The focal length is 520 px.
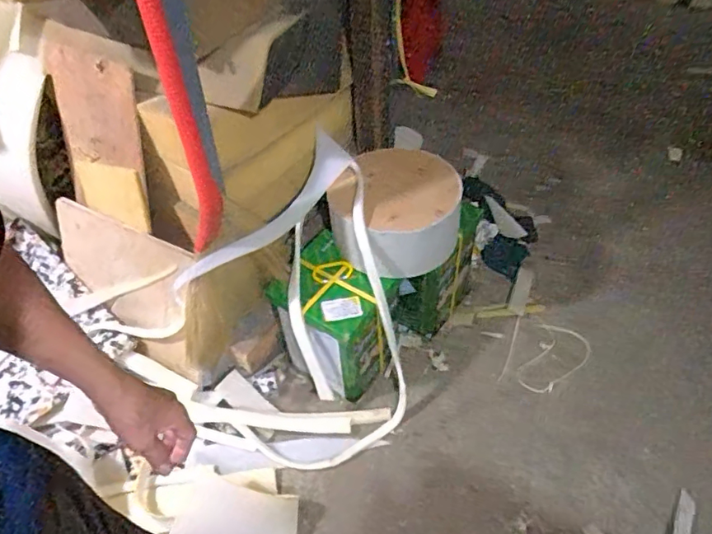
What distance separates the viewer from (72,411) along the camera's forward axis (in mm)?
1215

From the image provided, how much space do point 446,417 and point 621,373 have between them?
1.731 ft

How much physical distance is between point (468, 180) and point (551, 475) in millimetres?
1092

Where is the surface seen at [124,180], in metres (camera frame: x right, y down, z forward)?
(-0.504, -0.190, 1.131)

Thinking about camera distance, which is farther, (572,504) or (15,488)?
(572,504)

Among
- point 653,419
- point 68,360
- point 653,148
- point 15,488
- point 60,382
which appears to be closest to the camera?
point 15,488

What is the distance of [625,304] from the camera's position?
1.59 meters

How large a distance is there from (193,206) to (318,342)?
16.76 inches

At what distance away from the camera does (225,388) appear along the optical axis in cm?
132.5

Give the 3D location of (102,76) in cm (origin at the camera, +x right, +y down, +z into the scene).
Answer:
(-49.5, -37.3, 101.3)

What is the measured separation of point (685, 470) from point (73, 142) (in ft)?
5.29

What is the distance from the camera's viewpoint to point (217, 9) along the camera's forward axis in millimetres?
933

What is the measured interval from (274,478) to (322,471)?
0.382 ft

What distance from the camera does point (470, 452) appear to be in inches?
50.91

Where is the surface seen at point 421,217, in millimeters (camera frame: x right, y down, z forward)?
(143, -109, 1135)

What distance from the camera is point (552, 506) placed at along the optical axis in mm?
1199

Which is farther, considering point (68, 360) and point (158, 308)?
point (158, 308)

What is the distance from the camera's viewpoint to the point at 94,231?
1210 mm

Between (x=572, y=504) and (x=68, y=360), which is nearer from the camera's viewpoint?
(x=68, y=360)

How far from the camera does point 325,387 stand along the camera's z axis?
4.228 ft

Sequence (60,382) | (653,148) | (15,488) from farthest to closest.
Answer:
(653,148), (60,382), (15,488)

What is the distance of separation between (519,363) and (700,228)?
2.420 feet

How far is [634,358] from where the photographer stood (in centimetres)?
147.7
